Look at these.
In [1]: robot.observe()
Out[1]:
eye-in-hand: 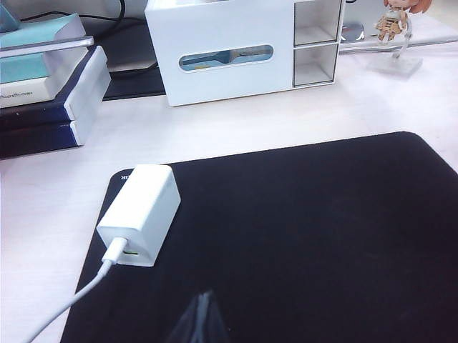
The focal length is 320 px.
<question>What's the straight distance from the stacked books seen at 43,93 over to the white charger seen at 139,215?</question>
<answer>9.6 inches</answer>
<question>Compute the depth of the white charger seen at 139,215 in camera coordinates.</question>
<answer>9.0 inches</answer>
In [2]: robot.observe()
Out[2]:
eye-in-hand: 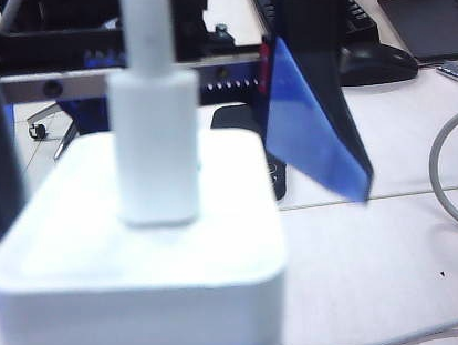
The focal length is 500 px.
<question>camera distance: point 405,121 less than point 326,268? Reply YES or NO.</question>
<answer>NO</answer>
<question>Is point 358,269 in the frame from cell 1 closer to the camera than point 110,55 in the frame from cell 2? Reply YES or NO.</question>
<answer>NO</answer>
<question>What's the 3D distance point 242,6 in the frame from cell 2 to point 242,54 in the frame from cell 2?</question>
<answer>30.0 inches</answer>
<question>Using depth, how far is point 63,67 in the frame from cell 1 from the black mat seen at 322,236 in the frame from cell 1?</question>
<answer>14.8 inches</answer>
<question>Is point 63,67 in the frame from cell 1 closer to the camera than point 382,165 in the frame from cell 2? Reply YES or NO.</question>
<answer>YES</answer>
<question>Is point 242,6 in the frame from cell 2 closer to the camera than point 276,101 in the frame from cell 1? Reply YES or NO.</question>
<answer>NO</answer>
